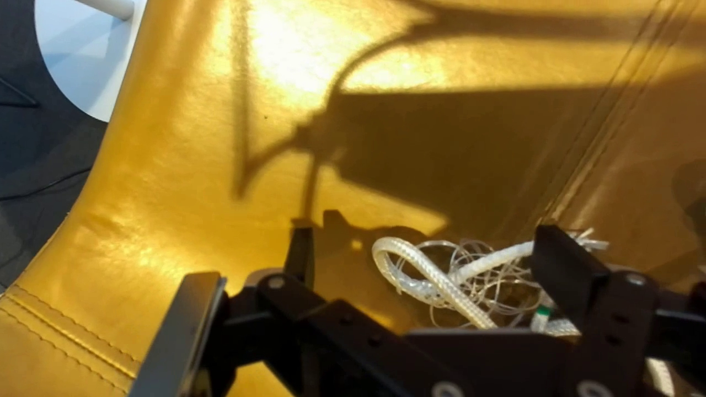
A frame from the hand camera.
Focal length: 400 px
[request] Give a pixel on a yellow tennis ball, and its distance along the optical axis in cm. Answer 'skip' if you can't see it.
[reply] skip
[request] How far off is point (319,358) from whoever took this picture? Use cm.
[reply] Maybe 9.5 centimeters.
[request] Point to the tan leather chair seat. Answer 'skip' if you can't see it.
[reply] (165,165)
